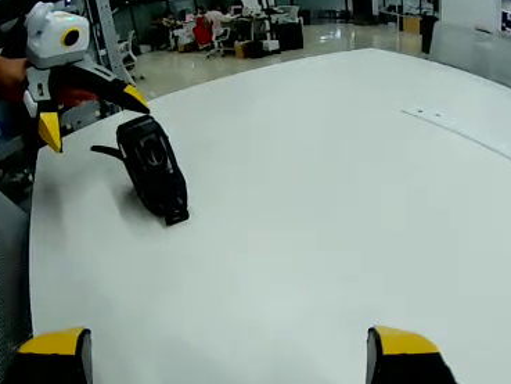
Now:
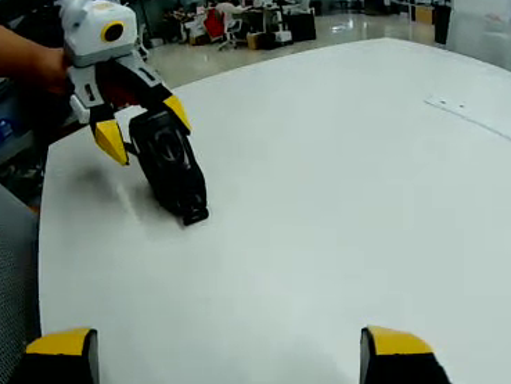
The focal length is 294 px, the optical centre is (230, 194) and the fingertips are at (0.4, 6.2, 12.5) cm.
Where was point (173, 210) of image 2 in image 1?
[156, 211]
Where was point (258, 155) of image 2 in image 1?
[238, 161]
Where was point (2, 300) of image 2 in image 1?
out of view
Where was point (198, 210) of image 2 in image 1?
[179, 212]
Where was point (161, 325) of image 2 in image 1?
[147, 321]
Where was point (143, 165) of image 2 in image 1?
[129, 170]
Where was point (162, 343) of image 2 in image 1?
[149, 339]
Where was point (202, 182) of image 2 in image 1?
[184, 185]
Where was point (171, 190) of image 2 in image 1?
[154, 193]
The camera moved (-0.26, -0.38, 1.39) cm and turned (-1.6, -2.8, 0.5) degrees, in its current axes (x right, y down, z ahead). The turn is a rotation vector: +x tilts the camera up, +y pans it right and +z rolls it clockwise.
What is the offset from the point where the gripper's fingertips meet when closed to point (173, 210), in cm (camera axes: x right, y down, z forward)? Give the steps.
In image 1: (156, 211)
Lens distortion: small
With the camera's turn undone = (156, 211) rotated by (1.6, 2.8, -0.5) degrees = (171, 203)
Shift in y = 203 - 210 = -7 px, too small to triangulate
Depth by eye ≈ 26.7 cm
Right of the camera = (x - centre x) × depth / focal length = (173 - 230) × 26.7 / 294 = -5.2 cm
Down from the camera = (y - centre y) × depth / focal length = (210 - 194) × 26.7 / 294 = 1.5 cm
Offset = (right, down, depth) - fingertips = (-5.2, 1.5, 26.7) - (0.4, 6.2, 12.5) = (-5.6, -4.7, 14.2) cm
Between the fingers? no
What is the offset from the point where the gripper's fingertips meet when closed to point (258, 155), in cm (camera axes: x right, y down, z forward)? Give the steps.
In image 1: (238, 161)
Lens distortion: small
With the camera's turn undone = (238, 161) rotated by (1.6, 2.8, -0.5) degrees = (252, 152)
Shift in x = 252 - 258 = -6 px, too small to triangulate
Depth by eye ≈ 32.9 cm
Right of the camera = (x - centre x) × depth / focal length = (258 - 230) × 32.9 / 294 = 3.1 cm
Down from the camera = (y - centre y) × depth / focal length = (155 - 194) × 32.9 / 294 = -4.4 cm
Offset = (right, down, depth) - fingertips = (3.1, -4.4, 32.9) - (0.4, 6.2, 12.5) = (2.7, -10.6, 20.4) cm
Between the fingers? no
